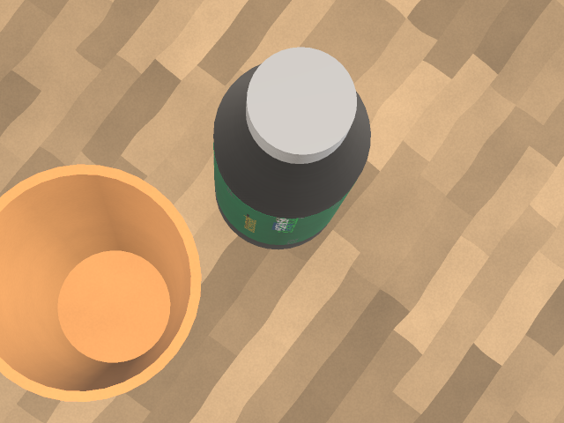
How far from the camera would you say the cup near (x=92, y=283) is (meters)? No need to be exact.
0.44
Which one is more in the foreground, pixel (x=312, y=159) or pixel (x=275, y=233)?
pixel (x=312, y=159)
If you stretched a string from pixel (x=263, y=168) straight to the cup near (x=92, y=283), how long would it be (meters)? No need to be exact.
0.13
